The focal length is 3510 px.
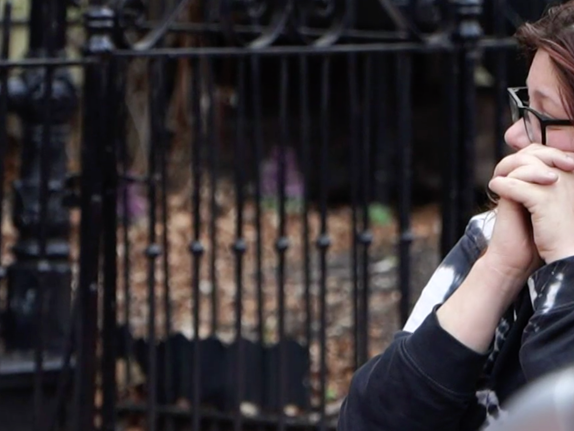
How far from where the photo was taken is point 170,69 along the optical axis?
16921 mm

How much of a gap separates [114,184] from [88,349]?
0.43m

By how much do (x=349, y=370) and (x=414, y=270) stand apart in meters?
3.31

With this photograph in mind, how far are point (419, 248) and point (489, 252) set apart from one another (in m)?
11.5

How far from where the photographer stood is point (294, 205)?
18883 millimetres

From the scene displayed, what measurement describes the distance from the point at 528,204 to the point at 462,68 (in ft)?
15.2

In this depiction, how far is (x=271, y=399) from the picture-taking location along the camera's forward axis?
1052 centimetres

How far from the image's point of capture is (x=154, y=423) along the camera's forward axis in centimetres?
912

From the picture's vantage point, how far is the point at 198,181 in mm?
9066

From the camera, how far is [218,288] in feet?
42.0

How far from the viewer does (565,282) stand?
5119 millimetres

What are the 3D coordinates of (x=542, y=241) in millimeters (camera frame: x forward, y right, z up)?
(5195, 379, -39)

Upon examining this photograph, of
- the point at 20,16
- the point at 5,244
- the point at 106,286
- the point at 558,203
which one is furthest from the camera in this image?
the point at 20,16

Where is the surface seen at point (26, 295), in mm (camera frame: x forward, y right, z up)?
(11250, -832, -255)

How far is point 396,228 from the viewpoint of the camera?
57.4 feet

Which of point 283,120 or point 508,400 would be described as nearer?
point 508,400

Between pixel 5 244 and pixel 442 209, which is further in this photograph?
pixel 5 244

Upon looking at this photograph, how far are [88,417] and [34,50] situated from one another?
2.84m

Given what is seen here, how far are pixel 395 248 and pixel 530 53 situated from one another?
11684mm

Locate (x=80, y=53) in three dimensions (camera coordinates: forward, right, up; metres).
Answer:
(10.12, -0.59, 0.47)

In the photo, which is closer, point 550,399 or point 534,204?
point 550,399

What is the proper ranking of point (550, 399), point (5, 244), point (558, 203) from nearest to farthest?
1. point (550, 399)
2. point (558, 203)
3. point (5, 244)

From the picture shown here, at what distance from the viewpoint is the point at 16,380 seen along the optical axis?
10.5 meters
